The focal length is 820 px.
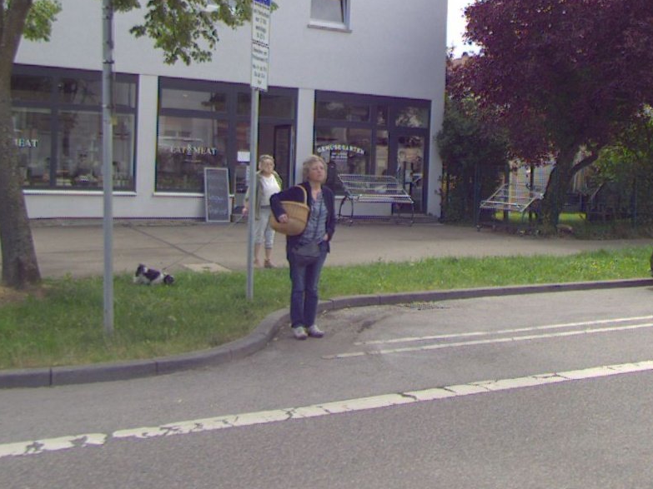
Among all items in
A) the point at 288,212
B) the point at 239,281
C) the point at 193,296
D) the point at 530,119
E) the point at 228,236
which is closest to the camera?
the point at 288,212

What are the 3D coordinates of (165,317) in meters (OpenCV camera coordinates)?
(-1.52, 0.66, 7.89)

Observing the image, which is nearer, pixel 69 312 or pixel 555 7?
pixel 69 312

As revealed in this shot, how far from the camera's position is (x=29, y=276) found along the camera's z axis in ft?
29.8

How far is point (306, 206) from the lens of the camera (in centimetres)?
795

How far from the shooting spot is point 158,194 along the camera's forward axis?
712 inches

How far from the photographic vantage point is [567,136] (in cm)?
1978

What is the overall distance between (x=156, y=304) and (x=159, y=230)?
7.12 m

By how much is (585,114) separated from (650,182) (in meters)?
2.31

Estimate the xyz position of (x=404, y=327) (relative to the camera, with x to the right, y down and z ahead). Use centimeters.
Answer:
(79, 79, 824)

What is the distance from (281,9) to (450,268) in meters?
9.39

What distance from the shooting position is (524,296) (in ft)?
34.6

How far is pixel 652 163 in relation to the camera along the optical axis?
19.6 m

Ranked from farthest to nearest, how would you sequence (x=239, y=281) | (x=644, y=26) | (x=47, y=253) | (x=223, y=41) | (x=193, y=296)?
(x=223, y=41) > (x=644, y=26) > (x=47, y=253) > (x=239, y=281) > (x=193, y=296)

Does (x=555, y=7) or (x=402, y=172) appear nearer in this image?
(x=555, y=7)

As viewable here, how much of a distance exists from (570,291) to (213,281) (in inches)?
186

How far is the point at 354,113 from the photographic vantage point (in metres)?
24.8

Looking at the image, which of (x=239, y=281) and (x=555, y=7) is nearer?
(x=239, y=281)

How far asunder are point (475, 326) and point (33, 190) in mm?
11401

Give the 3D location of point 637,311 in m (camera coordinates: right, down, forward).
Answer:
(3.62, 0.74, 9.52)

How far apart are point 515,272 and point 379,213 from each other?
8.86 m

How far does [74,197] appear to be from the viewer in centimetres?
1726

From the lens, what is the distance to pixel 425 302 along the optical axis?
987 cm
